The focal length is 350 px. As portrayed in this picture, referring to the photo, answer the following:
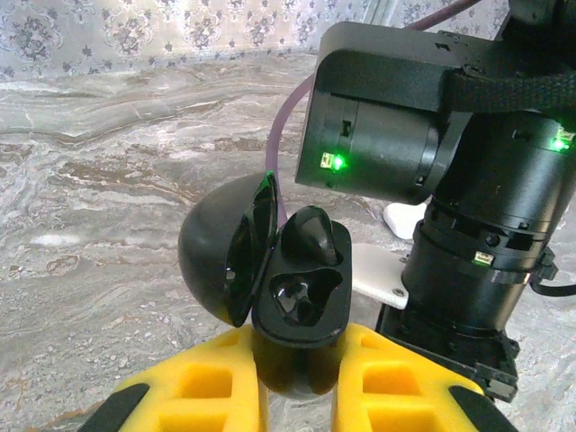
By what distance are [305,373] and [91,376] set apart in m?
0.21

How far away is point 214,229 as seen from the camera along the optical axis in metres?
0.07

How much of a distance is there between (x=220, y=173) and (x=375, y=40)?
27.8 centimetres

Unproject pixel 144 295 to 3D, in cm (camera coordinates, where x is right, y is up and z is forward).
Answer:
(-10.6, -5.9, 26.2)

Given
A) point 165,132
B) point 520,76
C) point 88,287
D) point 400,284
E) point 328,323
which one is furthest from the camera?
point 165,132

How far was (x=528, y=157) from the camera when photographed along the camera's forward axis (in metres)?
0.13

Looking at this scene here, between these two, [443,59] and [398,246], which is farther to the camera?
[398,246]

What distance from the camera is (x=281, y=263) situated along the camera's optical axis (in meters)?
0.08

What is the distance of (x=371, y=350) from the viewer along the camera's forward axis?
0.07m

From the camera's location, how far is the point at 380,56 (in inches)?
4.50

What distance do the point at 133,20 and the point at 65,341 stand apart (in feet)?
1.41

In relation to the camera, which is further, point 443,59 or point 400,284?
point 400,284

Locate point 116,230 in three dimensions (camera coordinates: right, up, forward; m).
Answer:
(-0.143, -0.012, 0.296)

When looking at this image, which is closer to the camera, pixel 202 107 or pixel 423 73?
pixel 423 73

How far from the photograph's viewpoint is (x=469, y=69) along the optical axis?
11.6 centimetres

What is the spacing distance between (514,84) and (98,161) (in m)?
0.35

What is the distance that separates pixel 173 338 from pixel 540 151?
9.22 inches

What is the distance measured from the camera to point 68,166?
334 mm

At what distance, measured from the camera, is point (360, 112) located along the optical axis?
12.6 centimetres

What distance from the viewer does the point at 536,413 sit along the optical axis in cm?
27.4

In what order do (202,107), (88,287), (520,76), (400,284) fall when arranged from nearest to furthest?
1. (520,76)
2. (400,284)
3. (88,287)
4. (202,107)

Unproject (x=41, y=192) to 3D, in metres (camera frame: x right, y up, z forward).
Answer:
(-0.213, 0.021, 0.305)
